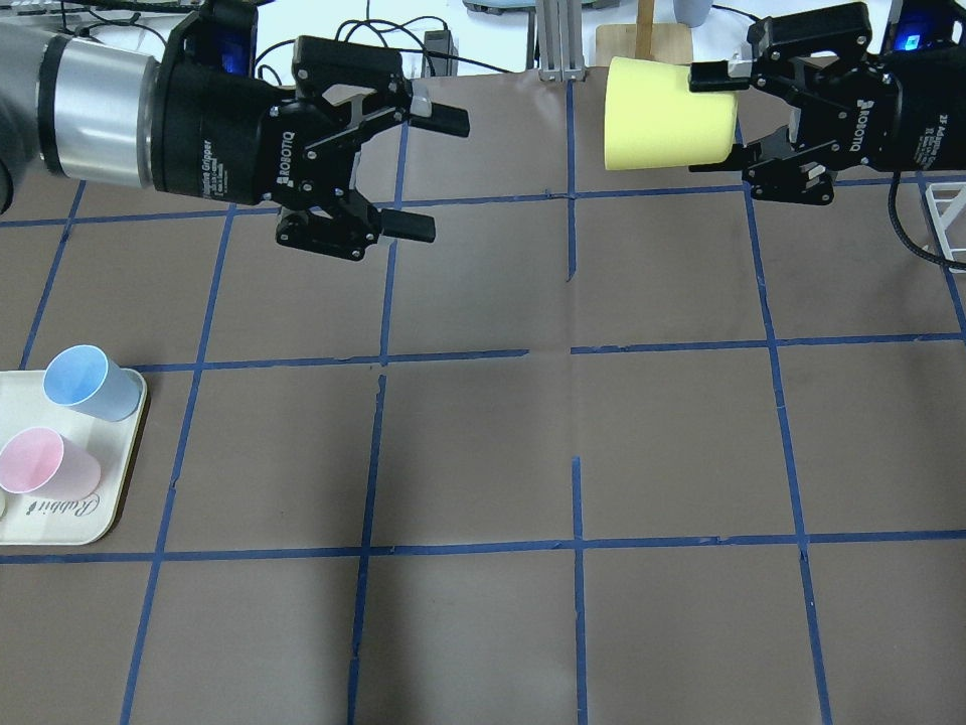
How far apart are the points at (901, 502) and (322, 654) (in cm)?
65.3
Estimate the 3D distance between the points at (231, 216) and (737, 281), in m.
0.71
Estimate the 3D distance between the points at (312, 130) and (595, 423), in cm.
51.2
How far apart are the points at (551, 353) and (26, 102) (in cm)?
60.4
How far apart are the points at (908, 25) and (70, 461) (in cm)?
90.7
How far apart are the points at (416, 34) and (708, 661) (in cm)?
108.9
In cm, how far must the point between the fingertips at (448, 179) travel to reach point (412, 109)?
6.3
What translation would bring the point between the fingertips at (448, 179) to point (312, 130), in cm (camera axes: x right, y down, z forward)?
-7.0, -1.4, -5.9
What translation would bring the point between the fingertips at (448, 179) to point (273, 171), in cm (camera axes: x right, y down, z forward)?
-10.1, 0.6, -4.1
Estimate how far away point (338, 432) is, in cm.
86.1
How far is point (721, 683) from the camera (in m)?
0.72
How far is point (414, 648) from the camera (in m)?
0.75
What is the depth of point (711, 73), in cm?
44.5
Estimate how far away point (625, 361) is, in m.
0.87
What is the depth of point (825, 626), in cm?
73.7
